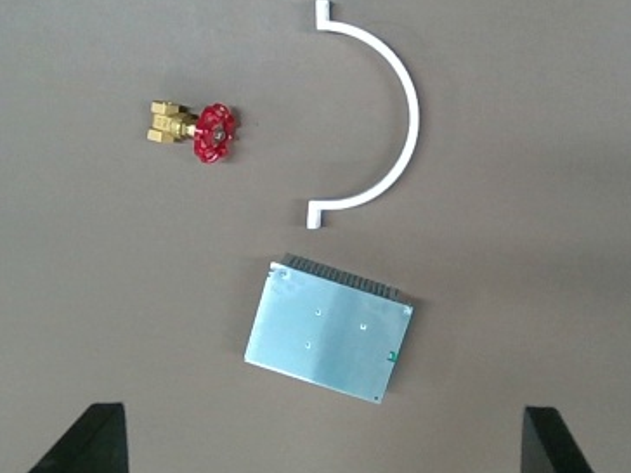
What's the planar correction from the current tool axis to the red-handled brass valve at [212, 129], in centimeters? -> left: 12.0; up: 7.7
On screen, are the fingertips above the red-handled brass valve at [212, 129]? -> no
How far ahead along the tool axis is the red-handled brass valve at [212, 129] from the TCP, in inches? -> 16.1
